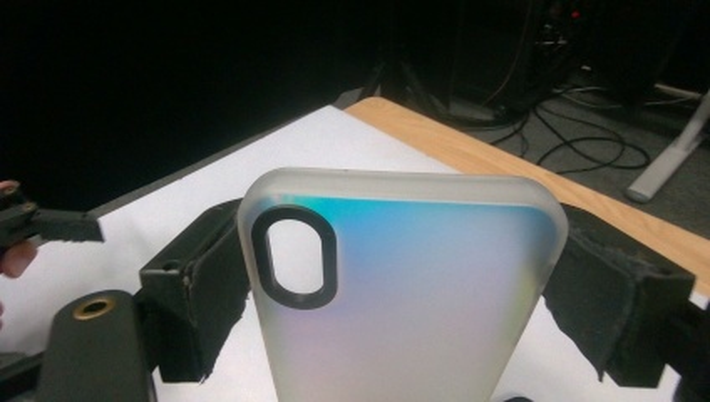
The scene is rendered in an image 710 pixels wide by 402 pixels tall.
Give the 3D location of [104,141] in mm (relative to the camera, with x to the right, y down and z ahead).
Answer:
(-700, -164, 1013)

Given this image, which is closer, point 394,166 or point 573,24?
point 394,166

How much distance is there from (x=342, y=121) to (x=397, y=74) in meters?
1.075

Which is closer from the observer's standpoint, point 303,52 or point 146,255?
point 146,255

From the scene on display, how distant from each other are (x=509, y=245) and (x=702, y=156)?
181.8 cm

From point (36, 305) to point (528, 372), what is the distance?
432 millimetres

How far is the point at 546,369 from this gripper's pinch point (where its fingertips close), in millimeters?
234

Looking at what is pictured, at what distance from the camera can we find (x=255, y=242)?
0.071 meters

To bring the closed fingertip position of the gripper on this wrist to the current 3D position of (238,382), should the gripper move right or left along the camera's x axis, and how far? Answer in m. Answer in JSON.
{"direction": "left", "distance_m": 0.097}

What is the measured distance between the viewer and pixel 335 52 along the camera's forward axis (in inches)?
54.57

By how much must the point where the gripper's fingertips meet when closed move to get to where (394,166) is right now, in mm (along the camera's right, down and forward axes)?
(41, -48, 339)

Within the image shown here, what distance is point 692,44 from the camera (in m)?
1.504

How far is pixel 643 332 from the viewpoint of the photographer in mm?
64

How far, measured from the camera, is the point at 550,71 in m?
1.615

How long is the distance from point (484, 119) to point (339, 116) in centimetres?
124.1

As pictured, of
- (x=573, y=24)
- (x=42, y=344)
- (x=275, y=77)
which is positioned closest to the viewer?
(x=42, y=344)

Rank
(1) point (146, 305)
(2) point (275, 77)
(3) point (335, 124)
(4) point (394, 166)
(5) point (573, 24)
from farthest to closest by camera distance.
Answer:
(5) point (573, 24) → (2) point (275, 77) → (3) point (335, 124) → (4) point (394, 166) → (1) point (146, 305)

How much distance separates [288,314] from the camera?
0.080 metres

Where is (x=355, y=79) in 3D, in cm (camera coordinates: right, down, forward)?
(0.7, -50.8, 153.3)

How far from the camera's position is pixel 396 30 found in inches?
54.55

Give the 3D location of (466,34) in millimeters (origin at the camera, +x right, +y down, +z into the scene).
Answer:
(432, -638, 1395)

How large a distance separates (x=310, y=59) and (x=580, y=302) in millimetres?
1380

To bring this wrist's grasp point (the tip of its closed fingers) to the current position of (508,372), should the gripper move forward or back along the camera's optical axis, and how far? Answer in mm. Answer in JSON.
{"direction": "forward", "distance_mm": 153}

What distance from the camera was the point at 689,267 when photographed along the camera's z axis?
0.336 m

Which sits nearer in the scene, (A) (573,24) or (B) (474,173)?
(B) (474,173)

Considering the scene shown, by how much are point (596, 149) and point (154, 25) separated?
5.191 ft

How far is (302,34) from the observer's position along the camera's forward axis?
4.090 feet
